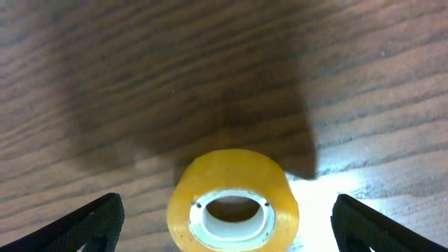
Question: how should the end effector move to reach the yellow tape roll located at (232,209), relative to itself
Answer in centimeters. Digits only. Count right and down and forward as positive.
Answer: +0.4, +1.6, +1.4

